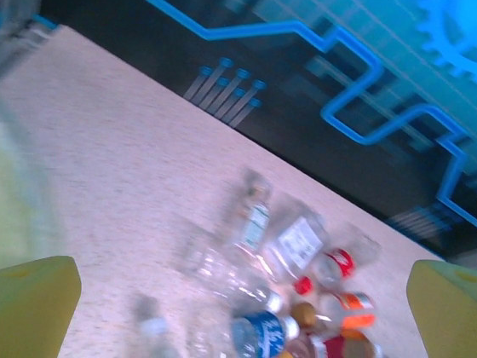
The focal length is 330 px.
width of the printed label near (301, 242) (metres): 0.066
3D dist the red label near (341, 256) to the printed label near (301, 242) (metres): 0.092
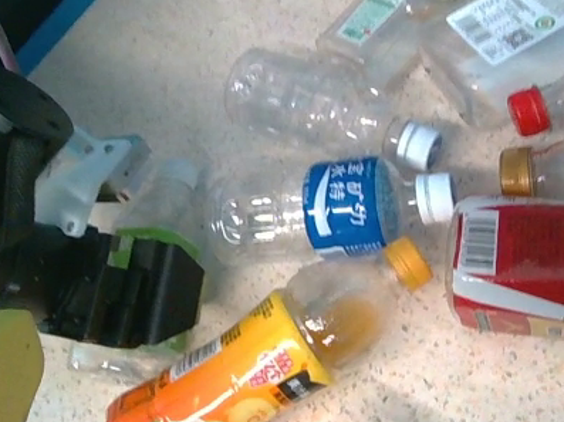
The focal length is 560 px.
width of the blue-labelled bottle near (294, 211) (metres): 0.057
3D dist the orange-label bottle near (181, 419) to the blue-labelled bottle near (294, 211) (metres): 0.131
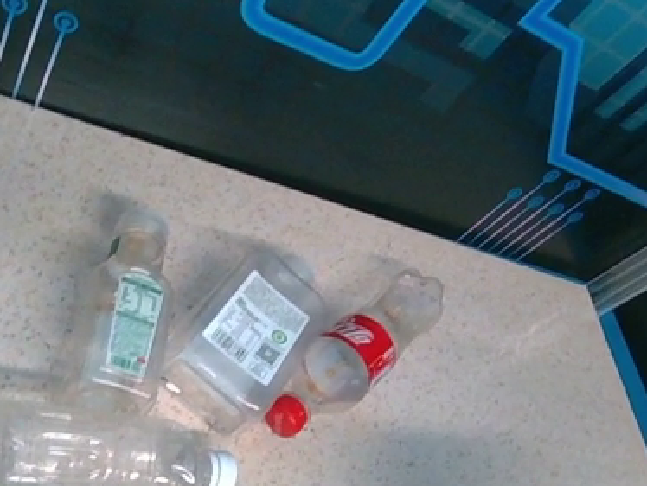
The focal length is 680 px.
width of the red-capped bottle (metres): 0.059
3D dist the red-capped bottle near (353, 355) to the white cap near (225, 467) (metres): 0.143
